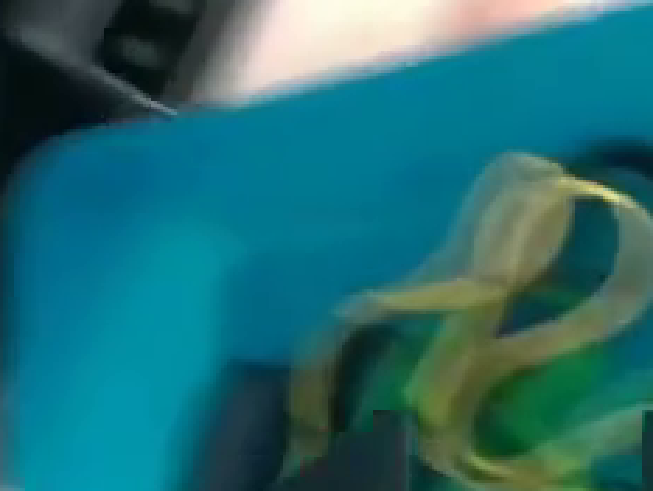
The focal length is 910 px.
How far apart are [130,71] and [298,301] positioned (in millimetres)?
81

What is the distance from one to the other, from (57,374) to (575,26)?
142 millimetres

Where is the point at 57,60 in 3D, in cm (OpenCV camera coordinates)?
(-7.1, -5.0, 26.4)

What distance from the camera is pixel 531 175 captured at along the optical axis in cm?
22.0

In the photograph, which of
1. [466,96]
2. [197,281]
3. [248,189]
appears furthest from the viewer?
[197,281]

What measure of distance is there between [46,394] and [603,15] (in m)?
0.150

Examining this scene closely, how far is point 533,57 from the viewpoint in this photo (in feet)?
0.607

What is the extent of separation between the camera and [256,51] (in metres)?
0.303

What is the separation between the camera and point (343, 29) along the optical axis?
0.947 feet

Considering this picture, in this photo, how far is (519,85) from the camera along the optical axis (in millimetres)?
194

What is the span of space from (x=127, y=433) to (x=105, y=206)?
0.058 m

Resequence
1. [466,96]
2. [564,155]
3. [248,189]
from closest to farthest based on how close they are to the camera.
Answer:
[466,96], [564,155], [248,189]

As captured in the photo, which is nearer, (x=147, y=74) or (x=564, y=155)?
(x=564, y=155)

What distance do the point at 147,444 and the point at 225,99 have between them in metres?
0.113

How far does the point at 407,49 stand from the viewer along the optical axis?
27.5 centimetres

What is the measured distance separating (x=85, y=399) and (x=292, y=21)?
137mm

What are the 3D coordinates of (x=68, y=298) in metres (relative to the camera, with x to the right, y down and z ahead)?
(-0.062, 0.013, 0.233)

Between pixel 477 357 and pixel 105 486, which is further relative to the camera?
pixel 105 486

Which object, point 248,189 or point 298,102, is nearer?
point 298,102

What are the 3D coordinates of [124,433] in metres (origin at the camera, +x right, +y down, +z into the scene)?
(-0.051, 0.048, 0.241)

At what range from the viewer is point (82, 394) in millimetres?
232

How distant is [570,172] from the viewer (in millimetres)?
216

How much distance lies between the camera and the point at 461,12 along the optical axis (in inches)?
10.64
